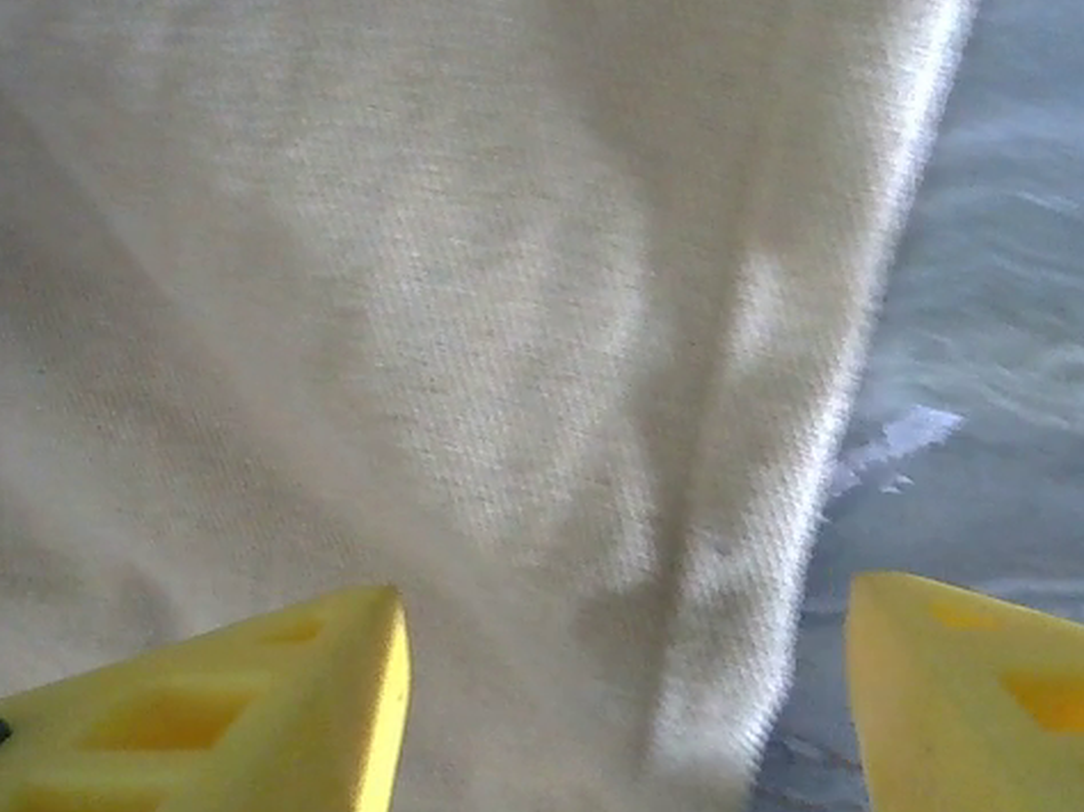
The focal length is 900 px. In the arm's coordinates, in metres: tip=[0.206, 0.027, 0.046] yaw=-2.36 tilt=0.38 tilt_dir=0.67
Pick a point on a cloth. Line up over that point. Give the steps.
Cloth: at (408, 129)
Spot straight below the gripper: (719, 444)
Gap right in the picture ≈ -0.043 m
Gap up in the picture ≈ 0.042 m
Picture right, in the arm's axes = (cos(yaw), sin(yaw)) = (cos(-2.36), sin(-2.36)) = (-0.710, -0.704)
Picture up, in the arm's axes = (-sin(yaw), cos(yaw)) = (0.704, -0.710)
Move = gap right * picture right + gap up * picture up = -0.043 * (-0.710, -0.704) + 0.042 * (0.704, -0.710) = (0.060, 0.000) m
New position = tip + move = (0.206, 0.027) + (0.060, 0.000) = (0.266, 0.027) m
Distance to move = sqrt(0.060^2 + 0.000^2) = 0.060 m
Lined up to begin with (within 0.02 m)? 0.060 >= 0.02, so no
